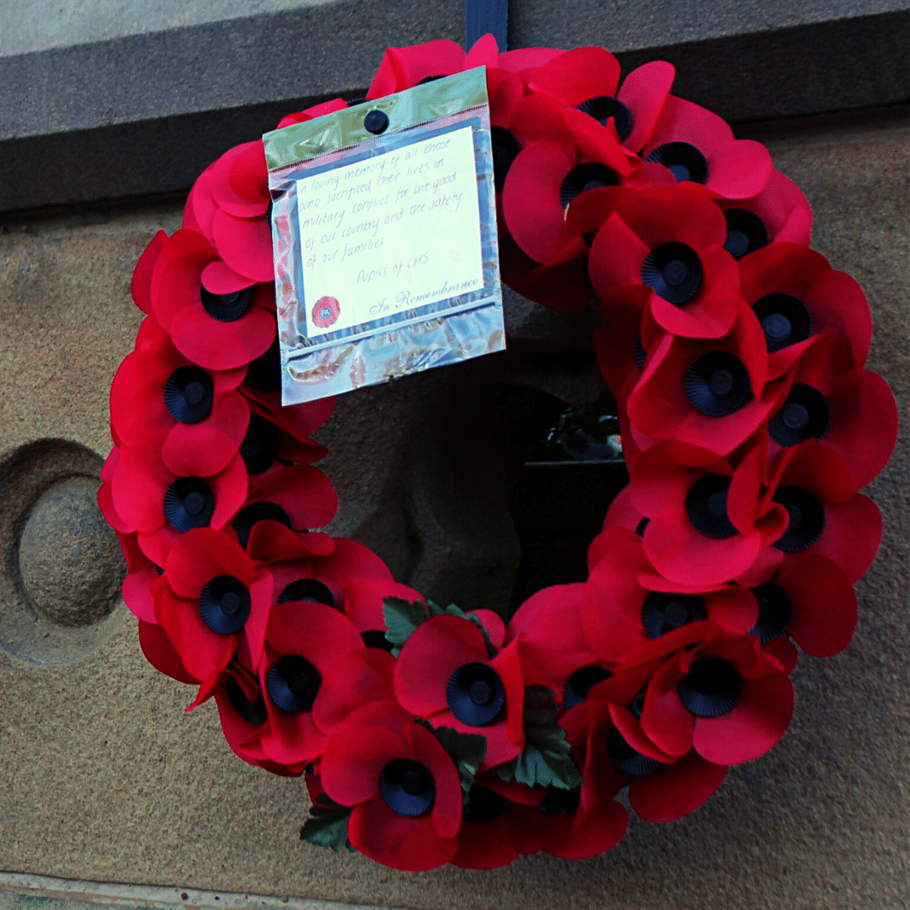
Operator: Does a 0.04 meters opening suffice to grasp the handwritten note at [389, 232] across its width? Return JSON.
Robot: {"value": false}
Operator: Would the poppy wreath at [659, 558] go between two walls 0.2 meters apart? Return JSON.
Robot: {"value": false}
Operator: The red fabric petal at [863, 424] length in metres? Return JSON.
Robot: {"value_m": 0.061}
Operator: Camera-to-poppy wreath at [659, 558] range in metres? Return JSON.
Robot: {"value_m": 0.698}
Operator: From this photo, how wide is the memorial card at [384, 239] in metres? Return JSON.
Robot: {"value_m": 0.129}
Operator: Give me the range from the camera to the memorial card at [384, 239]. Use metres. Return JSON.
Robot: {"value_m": 0.759}
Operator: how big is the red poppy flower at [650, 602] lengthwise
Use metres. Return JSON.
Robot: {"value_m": 0.088}
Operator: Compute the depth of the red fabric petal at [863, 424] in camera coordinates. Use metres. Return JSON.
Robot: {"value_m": 0.719}
